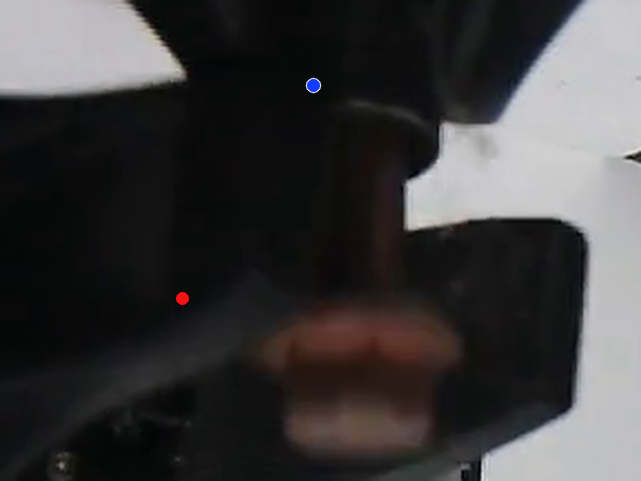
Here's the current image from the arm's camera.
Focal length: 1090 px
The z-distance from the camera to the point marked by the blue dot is 10.0 centimetres.
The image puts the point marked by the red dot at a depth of 9.3 centimetres.
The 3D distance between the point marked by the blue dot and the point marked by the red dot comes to 2.3 centimetres.
